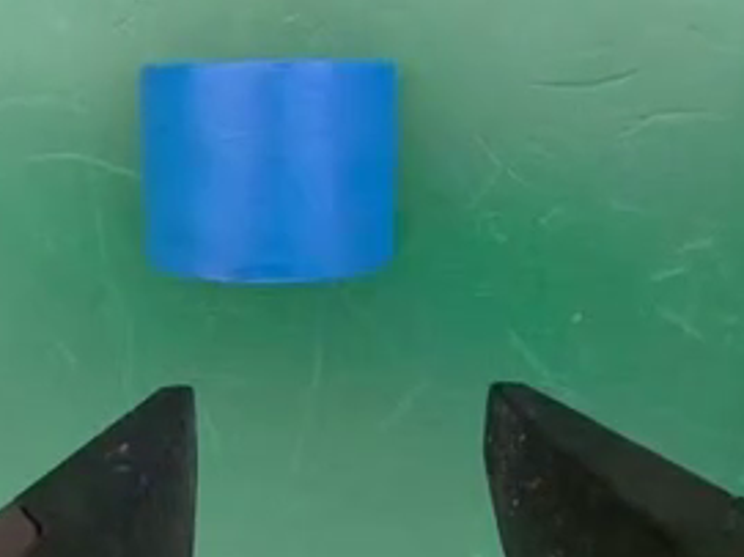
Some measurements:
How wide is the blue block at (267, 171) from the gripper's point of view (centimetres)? 3.4cm.
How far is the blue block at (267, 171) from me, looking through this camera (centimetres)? 11.0cm.
